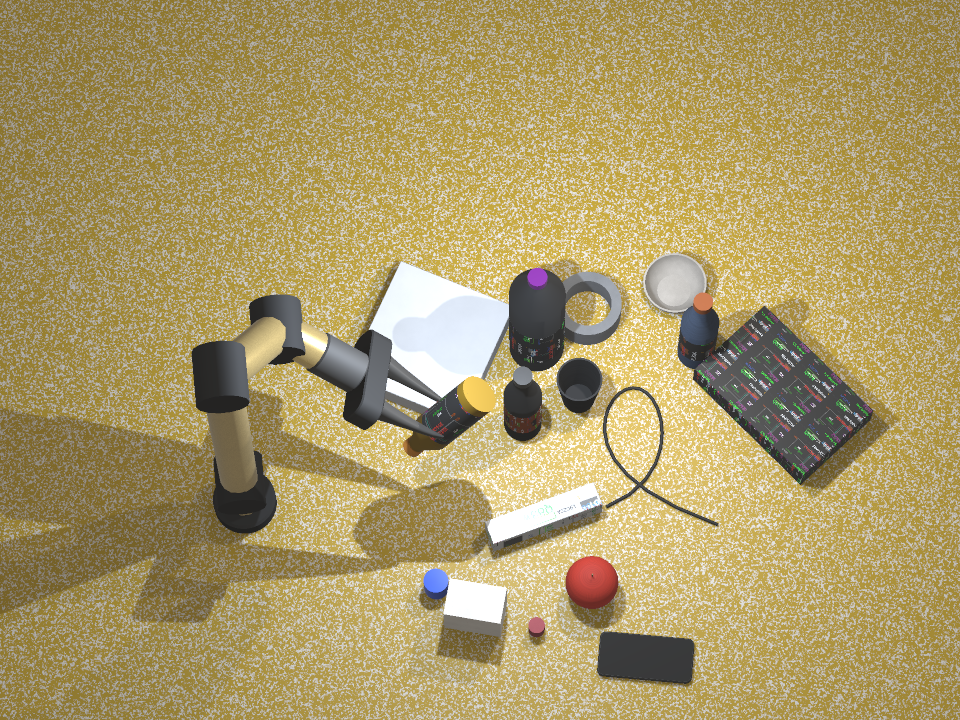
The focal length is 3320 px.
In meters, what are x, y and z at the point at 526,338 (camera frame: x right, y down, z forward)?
(0.072, -0.034, 5.166)

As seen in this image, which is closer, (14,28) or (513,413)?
(513,413)

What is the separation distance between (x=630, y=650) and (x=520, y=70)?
3.287ft

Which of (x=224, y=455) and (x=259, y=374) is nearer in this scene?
(x=224, y=455)

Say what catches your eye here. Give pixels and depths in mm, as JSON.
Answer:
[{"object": "box", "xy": [782, 394], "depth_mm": 5234}, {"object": "cylinder", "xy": [436, 583], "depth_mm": 5148}]

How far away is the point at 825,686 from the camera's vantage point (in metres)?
5.129

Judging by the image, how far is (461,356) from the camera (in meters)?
5.268

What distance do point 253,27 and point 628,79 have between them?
0.629 m

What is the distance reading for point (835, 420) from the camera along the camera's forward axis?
5218mm

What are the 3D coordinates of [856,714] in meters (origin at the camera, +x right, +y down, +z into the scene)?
(0.581, 0.547, 5.114)

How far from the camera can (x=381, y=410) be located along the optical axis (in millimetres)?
4844

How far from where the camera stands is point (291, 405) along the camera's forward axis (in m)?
5.291

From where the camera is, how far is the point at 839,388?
17.177ft

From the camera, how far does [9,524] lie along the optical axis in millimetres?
5231

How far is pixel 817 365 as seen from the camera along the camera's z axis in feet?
17.220

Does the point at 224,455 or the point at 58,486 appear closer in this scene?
the point at 224,455

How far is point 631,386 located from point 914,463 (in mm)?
464

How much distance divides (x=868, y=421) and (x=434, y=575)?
736 mm
